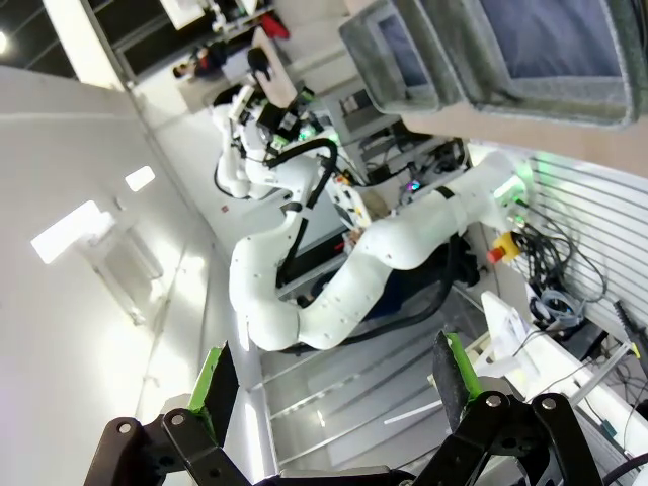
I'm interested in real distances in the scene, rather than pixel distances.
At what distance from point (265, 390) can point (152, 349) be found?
186.8 centimetres

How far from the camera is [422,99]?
709mm

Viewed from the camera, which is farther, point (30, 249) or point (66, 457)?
point (30, 249)

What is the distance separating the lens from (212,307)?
14.446 feet

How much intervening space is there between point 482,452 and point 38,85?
4.021 meters

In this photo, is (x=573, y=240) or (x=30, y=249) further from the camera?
(x=30, y=249)

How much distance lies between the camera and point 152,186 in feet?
15.201

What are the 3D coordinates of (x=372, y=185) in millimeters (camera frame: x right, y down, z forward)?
(325, -420, 2343)

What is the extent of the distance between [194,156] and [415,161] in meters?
4.599

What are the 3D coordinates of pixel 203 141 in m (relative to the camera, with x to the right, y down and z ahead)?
(-2.026, -1.884, 5.950)

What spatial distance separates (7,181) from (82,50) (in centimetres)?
435.0

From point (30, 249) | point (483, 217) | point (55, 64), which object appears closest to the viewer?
point (483, 217)

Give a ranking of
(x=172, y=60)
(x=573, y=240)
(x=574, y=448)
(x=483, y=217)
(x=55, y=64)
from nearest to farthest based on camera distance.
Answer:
(x=574, y=448) < (x=573, y=240) < (x=483, y=217) < (x=55, y=64) < (x=172, y=60)

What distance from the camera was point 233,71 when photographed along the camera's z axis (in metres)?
5.413

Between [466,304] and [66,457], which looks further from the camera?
[466,304]

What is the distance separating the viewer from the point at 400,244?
747mm

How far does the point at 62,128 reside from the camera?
109.31 inches

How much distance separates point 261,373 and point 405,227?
13.211ft

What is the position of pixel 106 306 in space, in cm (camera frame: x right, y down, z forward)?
(-152.3, 39.0, 231.1)

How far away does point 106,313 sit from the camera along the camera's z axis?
7.414ft

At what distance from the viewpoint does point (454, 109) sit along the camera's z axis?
2.181 ft

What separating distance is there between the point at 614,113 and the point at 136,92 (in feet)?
22.301

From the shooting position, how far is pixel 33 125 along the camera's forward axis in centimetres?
227.1
